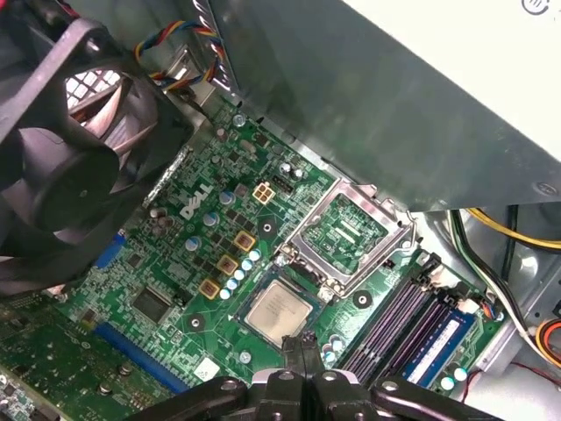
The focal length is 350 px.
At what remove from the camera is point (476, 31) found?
0.260 feet

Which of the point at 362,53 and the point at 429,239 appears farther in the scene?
the point at 429,239

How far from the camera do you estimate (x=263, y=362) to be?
0.714 ft

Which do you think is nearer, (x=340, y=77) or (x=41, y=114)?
(x=41, y=114)

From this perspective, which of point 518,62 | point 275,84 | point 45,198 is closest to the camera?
point 518,62

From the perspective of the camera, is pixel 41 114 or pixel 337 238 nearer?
pixel 41 114

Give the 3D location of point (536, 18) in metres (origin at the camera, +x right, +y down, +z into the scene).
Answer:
(0.059, -0.045, 0.079)

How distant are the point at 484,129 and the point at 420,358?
16.0cm

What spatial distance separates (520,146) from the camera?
84 mm

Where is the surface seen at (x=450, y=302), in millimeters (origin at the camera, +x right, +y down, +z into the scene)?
(100, 52, 204)

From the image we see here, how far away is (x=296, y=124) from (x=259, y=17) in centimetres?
8.9

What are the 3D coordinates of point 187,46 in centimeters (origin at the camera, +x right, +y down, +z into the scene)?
(-4.9, -8.9, 18.1)

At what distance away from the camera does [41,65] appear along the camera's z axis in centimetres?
7.7

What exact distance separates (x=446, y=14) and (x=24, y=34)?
99 millimetres

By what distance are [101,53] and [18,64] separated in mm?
18

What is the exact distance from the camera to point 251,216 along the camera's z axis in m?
0.220

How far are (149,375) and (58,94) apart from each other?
0.554 feet

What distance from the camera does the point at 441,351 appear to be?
19.2 centimetres

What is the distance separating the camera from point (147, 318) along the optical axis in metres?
0.217

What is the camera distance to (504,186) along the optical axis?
0.346ft

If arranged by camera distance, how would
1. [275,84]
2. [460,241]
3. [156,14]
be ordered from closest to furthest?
[156,14] → [275,84] → [460,241]

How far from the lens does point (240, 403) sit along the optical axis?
99mm

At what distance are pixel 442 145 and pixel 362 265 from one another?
108 mm
